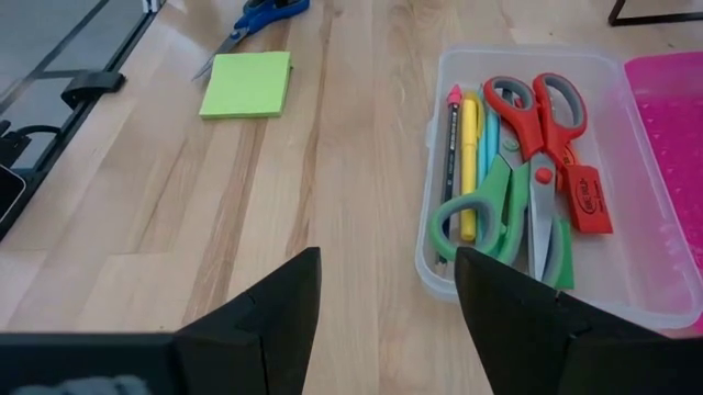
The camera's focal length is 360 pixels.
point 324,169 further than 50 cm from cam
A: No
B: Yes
A: No
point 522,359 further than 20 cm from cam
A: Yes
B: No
B: No
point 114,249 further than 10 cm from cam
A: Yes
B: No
A: Yes
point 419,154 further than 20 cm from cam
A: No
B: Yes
B: Yes
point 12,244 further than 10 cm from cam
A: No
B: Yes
B: Yes
